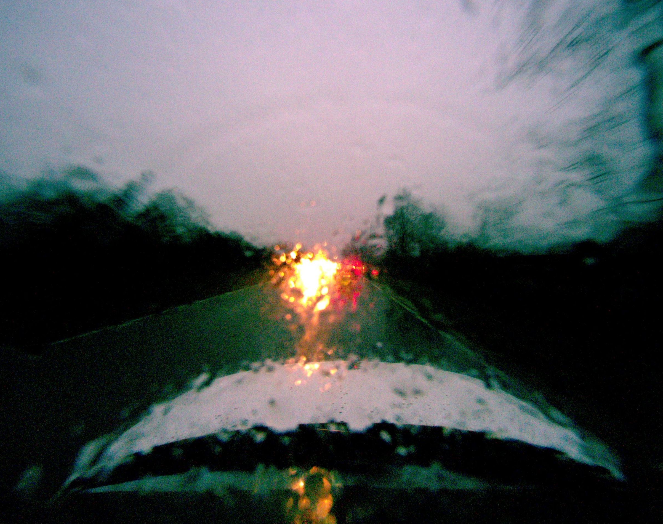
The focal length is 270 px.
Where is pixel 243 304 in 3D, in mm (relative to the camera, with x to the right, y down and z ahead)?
(-3139, 1505, 9636)

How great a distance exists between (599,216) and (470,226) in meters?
6.11

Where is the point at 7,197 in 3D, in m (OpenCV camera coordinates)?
(-10.71, -2.09, 9.10)

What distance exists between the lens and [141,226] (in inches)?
592

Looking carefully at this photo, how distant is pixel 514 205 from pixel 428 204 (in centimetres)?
900

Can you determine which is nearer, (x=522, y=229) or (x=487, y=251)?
(x=522, y=229)

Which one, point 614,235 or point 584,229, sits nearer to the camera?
point 614,235

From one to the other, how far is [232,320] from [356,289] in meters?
11.6

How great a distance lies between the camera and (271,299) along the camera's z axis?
10.9 m

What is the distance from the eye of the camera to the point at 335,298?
18346 millimetres

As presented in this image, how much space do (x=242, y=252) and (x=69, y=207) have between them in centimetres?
1885

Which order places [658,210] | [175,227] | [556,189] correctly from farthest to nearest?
1. [175,227]
2. [556,189]
3. [658,210]

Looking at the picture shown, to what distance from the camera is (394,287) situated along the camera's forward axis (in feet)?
49.6

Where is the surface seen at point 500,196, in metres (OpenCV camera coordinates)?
(7.42, -2.84, 11.55)

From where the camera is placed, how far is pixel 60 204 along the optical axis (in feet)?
37.1

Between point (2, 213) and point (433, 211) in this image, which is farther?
point (433, 211)

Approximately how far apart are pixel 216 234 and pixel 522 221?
21090 mm

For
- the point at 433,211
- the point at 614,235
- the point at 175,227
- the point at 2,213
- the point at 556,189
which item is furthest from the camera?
the point at 433,211

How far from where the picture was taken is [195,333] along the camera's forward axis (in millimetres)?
5873

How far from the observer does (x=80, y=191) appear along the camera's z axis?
47.6 feet

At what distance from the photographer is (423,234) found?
19670mm

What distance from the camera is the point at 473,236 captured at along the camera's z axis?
40.1 feet

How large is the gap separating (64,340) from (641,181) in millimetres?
11569
